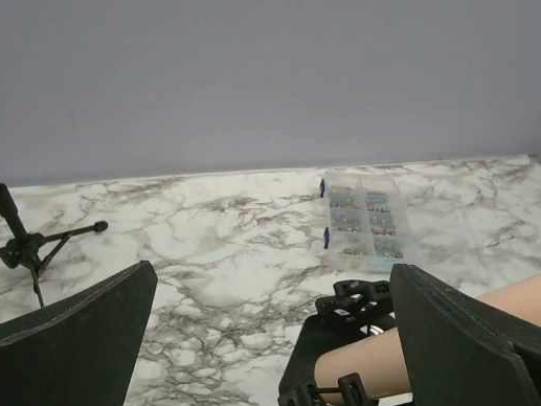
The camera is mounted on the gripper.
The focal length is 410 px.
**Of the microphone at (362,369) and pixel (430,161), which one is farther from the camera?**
Pixel (430,161)

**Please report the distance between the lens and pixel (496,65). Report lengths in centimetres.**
Approx. 74.3 centimetres

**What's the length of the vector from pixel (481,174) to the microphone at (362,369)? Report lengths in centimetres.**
Approx. 77.0 centimetres

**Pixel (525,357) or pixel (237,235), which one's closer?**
Pixel (525,357)

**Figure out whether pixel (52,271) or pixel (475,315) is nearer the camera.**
Pixel (475,315)

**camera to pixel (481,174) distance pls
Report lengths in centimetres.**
Approx. 85.0 centimetres

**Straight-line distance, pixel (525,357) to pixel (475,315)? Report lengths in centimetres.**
Approx. 2.6 centimetres

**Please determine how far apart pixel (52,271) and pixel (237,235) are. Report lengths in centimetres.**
Approx. 26.5 centimetres

